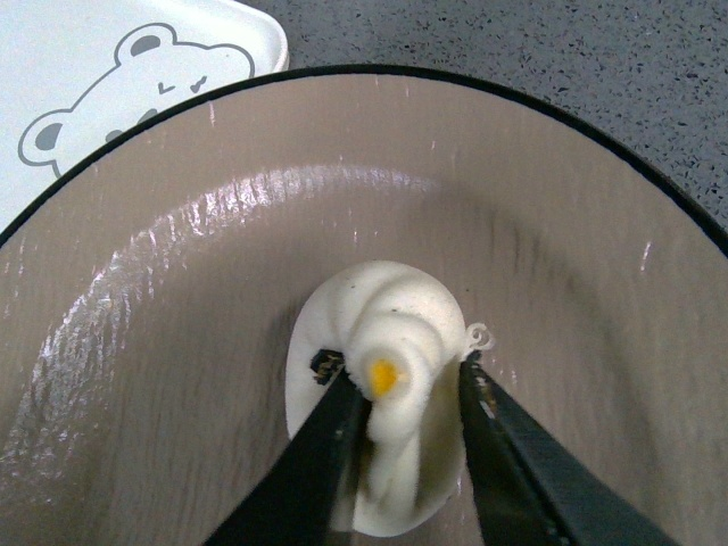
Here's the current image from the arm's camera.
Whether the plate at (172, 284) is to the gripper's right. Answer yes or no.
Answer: no
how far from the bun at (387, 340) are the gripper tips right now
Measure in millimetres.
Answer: 23
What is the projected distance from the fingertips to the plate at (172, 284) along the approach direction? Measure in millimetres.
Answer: 48
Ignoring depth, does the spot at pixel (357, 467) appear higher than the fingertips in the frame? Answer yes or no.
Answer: no
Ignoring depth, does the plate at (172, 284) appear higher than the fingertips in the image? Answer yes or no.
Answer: yes
